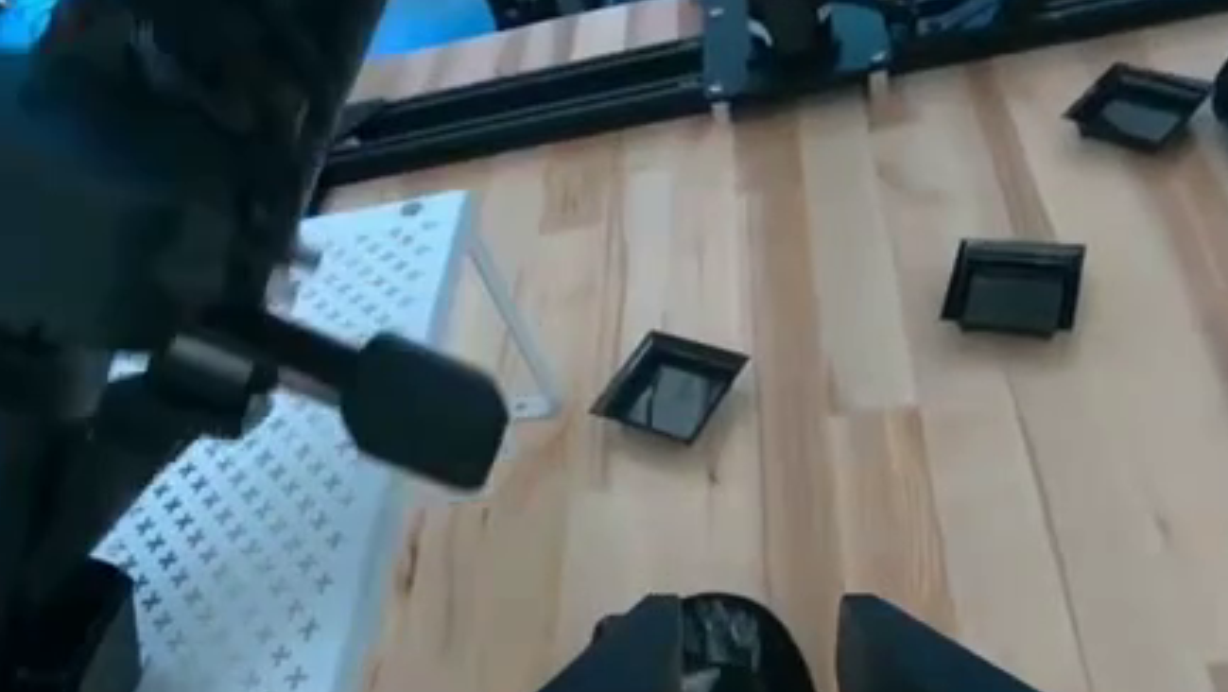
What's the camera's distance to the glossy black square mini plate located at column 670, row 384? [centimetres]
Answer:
The camera is 49 centimetres from the glossy black square mini plate located at column 670, row 384.
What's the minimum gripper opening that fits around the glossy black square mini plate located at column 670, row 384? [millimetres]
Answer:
Probably around 60 millimetres.
